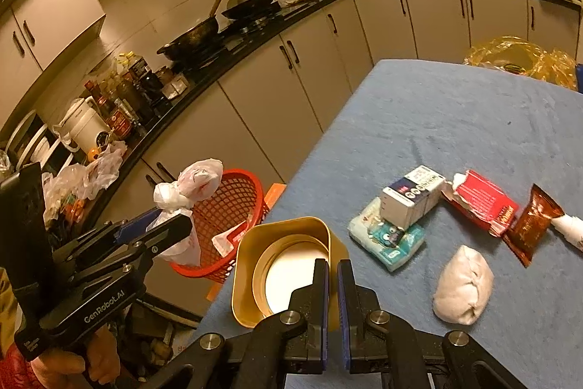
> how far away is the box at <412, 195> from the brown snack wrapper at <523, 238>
13.5 centimetres
